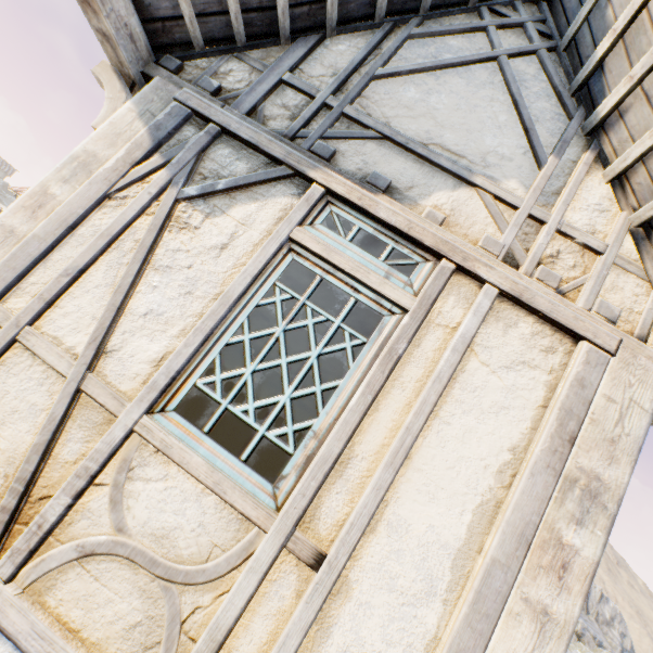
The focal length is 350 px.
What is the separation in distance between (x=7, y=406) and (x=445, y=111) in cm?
359

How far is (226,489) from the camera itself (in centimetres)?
179

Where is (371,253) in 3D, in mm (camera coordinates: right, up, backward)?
(293, 476, -2268)

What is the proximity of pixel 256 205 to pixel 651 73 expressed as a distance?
2727 mm

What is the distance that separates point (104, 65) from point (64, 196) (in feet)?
4.26

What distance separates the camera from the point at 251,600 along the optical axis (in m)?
1.67

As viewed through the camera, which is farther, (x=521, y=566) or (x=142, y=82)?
(x=142, y=82)

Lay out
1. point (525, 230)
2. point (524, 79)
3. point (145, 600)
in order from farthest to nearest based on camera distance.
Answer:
1. point (524, 79)
2. point (525, 230)
3. point (145, 600)

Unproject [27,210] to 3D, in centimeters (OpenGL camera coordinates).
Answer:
(-196, 76, -227)

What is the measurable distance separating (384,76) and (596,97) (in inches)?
64.6

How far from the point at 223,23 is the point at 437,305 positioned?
275cm

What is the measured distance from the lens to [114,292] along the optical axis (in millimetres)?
2094

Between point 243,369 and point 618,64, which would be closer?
point 243,369

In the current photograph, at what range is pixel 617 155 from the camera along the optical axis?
2.58 meters

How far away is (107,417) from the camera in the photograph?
75.0 inches

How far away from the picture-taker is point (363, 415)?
6.42ft

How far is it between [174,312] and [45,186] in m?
1.32

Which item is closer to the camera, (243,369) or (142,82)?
(243,369)

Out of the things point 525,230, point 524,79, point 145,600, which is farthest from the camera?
point 524,79

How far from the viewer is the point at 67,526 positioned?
1.74 meters

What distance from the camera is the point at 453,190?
2.58 m

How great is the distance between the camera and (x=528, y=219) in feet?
8.28

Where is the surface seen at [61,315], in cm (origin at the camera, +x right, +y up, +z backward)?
(-159, 7, -207)
